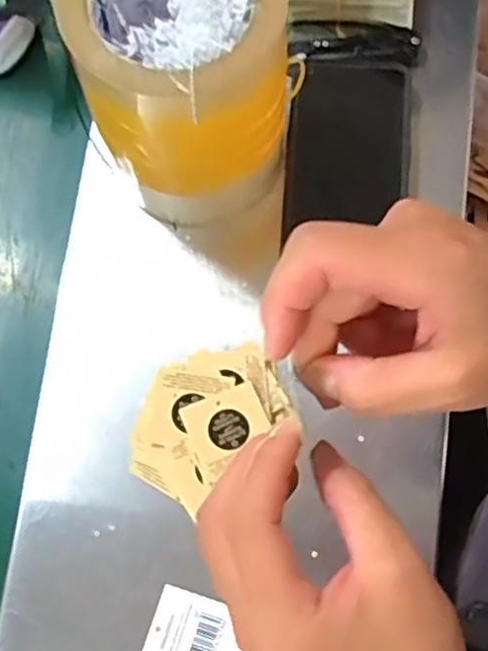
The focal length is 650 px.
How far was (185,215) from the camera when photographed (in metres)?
0.422

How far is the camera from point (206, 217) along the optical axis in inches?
16.65

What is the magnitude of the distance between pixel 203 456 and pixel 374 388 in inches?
6.67

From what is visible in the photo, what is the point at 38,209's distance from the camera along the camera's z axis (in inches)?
18.35

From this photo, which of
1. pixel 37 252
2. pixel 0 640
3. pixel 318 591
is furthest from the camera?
pixel 37 252

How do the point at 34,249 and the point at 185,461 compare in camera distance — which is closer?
the point at 185,461

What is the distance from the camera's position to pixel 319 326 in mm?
226

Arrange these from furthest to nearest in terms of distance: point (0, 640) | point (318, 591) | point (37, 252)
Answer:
point (37, 252) → point (0, 640) → point (318, 591)

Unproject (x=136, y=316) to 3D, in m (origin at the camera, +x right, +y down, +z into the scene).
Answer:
(-0.065, -0.002, 0.413)

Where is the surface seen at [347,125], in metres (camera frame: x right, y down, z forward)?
(0.071, -0.129, 0.465)

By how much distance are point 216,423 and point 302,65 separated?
9.13 inches

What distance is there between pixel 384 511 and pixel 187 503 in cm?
16.4

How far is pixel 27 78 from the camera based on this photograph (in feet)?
1.628

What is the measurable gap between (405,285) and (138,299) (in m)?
0.239

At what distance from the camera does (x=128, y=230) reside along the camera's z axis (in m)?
0.421

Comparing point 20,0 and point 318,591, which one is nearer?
point 318,591

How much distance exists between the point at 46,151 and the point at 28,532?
25.8 centimetres

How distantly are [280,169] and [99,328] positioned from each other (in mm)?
147

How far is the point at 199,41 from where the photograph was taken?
12.97 inches

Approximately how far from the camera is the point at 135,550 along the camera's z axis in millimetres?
362

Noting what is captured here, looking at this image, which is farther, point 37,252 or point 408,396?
point 37,252

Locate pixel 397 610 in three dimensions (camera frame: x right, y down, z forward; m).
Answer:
(0.050, 0.093, 0.196)

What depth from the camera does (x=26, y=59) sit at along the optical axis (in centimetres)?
49.7
